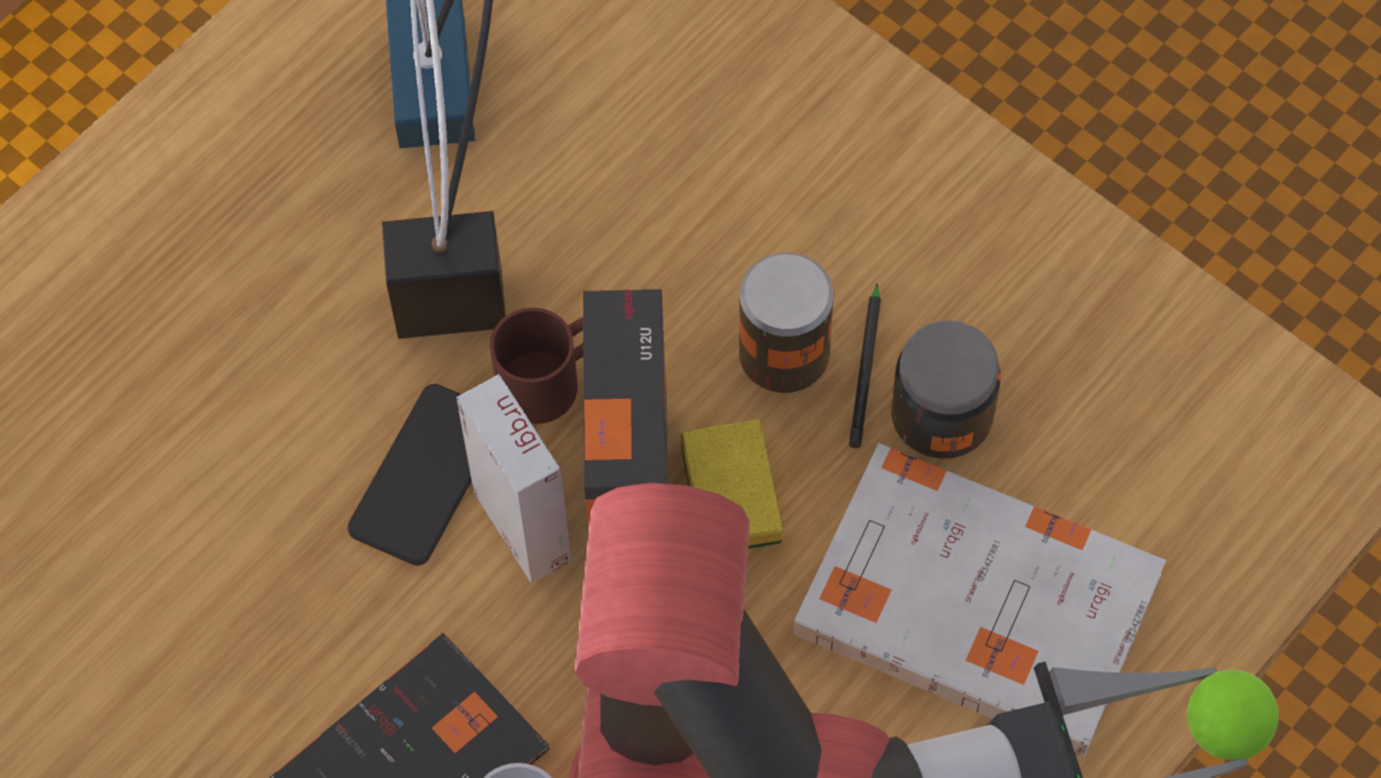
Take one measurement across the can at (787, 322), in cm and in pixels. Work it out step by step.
Actual size ~ 7.2 cm
Edge pixels: (739, 322), (832, 322)
Size in pixels = 832 - 739 = 93 px
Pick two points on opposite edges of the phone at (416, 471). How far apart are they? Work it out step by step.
Actual size ~ 7.1 cm
Edge pixels: (387, 455), (463, 497)
Size in pixels = sqrt((463 - 387)**2 + (497 - 455)**2) = 87 px
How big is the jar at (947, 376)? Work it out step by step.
Actual size ~ 11.4 cm
Edge pixels: (934, 457), (957, 321)
Size in pixels = sqrt((957 - 934)**2 + (457 - 321)**2) = 138 px
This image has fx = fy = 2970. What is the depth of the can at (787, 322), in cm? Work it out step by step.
Distance from the camera = focal length * actual size / size in pixels = 2970 * 7.2 / 93 = 229.9 cm
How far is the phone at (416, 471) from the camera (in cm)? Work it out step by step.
Distance from the camera = focal length * actual size / size in pixels = 2970 * 7.1 / 87 = 242.4 cm
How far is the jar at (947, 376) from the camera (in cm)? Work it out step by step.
Distance from the camera = focal length * actual size / size in pixels = 2970 * 11.4 / 138 = 245.3 cm
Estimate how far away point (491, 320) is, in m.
2.417
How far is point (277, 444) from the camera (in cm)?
239.0
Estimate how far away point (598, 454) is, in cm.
215.9
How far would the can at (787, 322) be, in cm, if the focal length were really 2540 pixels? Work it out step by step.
Distance from the camera = focal length * actual size / size in pixels = 2540 * 7.2 / 93 = 196.6 cm
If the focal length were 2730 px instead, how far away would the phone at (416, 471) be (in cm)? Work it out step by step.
Distance from the camera = focal length * actual size / size in pixels = 2730 * 7.1 / 87 = 222.8 cm
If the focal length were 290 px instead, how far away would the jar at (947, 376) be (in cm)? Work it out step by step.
Distance from the camera = focal length * actual size / size in pixels = 290 * 11.4 / 138 = 24.0 cm
